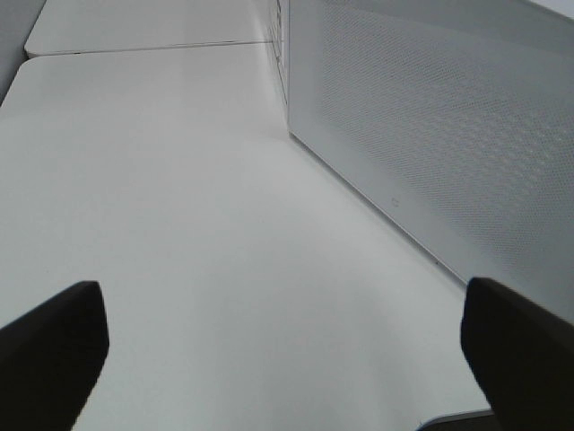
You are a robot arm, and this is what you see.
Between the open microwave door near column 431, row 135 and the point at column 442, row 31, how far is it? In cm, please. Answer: That's roughly 8.2 centimetres.
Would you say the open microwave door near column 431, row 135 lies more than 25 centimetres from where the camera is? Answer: yep
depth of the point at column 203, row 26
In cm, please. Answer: Roughly 72.8 centimetres.
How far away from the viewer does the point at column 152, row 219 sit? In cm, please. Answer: Estimated at 46.6 centimetres.
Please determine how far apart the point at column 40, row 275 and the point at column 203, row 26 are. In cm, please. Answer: About 47.5 centimetres apart.
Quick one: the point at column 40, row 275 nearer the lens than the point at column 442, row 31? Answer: nope
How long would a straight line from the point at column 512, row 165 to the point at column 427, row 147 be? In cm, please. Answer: Somewhere around 7.3 centimetres.
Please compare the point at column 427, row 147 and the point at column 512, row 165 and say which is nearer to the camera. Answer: Pretty sure it's the point at column 512, row 165.
